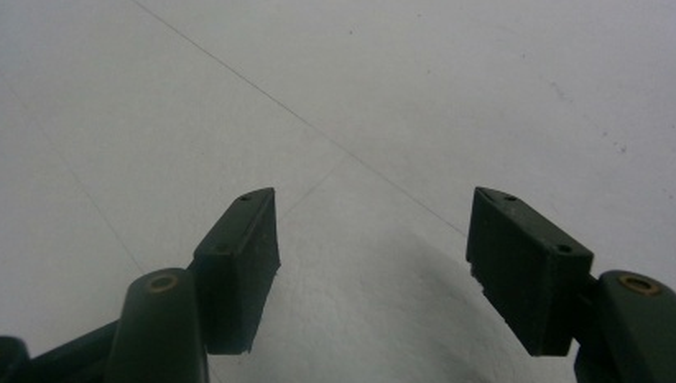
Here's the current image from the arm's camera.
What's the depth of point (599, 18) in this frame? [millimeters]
179
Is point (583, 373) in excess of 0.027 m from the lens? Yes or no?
Yes.
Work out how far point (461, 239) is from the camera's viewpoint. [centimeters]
13.0
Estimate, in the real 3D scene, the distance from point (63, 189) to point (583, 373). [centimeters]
20.3
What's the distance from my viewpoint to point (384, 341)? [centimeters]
11.6
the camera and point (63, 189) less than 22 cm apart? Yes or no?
Yes.
